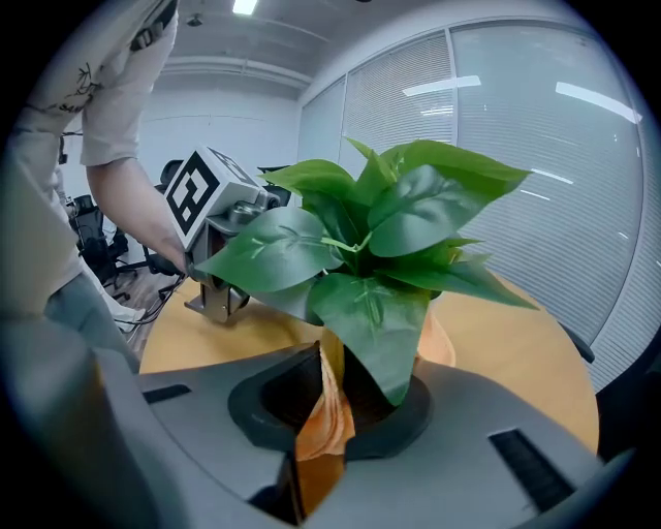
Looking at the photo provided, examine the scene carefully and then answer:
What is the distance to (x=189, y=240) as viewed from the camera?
0.111m

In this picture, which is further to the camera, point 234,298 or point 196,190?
point 234,298

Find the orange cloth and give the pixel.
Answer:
(319,434)

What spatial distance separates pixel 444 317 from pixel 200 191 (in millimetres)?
371

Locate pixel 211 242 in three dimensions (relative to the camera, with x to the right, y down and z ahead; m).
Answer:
(-0.107, -0.019, 0.117)

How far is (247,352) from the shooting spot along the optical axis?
0.499 ft

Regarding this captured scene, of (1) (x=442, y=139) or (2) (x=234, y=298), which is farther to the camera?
(1) (x=442, y=139)

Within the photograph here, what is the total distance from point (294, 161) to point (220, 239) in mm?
2770

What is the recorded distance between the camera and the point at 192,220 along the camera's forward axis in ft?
0.354

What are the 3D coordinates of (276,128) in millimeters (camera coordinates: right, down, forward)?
(-916, -2193, 1994)

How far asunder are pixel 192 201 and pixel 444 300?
0.422m

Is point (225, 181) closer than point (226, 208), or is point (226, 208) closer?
point (225, 181)

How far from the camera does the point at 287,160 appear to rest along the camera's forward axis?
2.236m

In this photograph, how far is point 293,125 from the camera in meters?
2.065

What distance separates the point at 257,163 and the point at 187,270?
8.939ft

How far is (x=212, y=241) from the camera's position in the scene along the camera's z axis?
4.64 inches

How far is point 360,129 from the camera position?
1158 millimetres

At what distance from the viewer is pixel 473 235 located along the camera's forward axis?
667mm

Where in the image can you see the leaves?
(413, 222)
